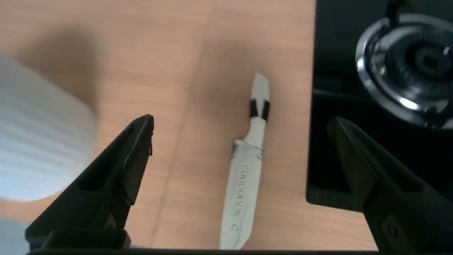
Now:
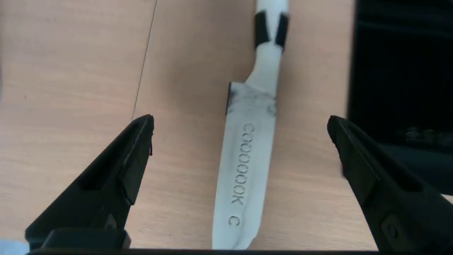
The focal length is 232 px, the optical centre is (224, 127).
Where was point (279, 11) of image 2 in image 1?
[264, 99]
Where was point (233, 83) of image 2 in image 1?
[236, 139]
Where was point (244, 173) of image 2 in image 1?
[242, 196]
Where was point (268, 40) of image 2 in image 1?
[257, 115]
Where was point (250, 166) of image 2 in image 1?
[245, 192]
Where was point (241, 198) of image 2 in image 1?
[239, 212]
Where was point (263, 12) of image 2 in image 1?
[254, 98]
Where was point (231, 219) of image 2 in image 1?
[232, 226]
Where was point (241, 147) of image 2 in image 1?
[240, 179]
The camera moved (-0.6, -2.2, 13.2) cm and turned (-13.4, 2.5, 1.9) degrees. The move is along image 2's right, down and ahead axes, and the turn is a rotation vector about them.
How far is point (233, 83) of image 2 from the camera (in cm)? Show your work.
In image 1: (236, 139)
Lens distortion: small
Without the rotation = (236, 139) rotated by (13.4, -2.5, -1.9) degrees = (225, 84)
Disparity in x = 225 − 233 = -8 px, too small to triangulate
Depth ≈ 20.8 cm
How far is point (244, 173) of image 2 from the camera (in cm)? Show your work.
In image 1: (242, 196)
Lens distortion: small
Without the rotation = (242, 196) rotated by (13.4, -2.5, -1.9) degrees = (233, 139)
Disparity in y = 139 − 173 = -34 px
Pixels from centre = 139 − 127 = 12 px
Depth = (focal length × move down − pixels from centre × move ahead) / disparity = (232 × (-2.2) − 12 × 13.2) / (-34) = (-510.4 − 158.4) / (-34) = -668.8 / (-34) = 19.7 cm
